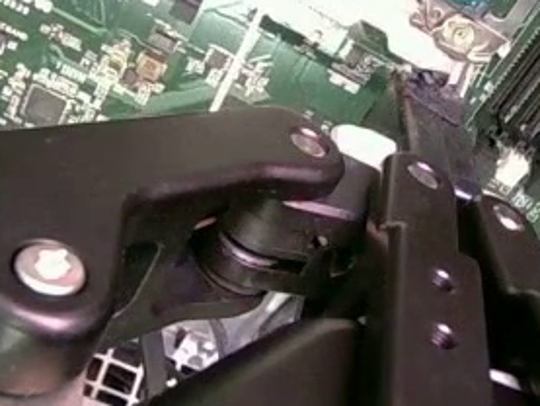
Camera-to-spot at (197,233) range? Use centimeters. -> 11.3
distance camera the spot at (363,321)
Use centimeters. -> 9.5
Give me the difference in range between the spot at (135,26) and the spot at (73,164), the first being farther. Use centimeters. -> 14.0
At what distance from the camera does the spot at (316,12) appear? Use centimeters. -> 22.0
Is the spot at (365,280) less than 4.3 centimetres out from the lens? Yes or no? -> no
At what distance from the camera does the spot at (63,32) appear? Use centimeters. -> 23.2
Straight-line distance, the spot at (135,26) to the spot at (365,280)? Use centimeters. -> 15.1
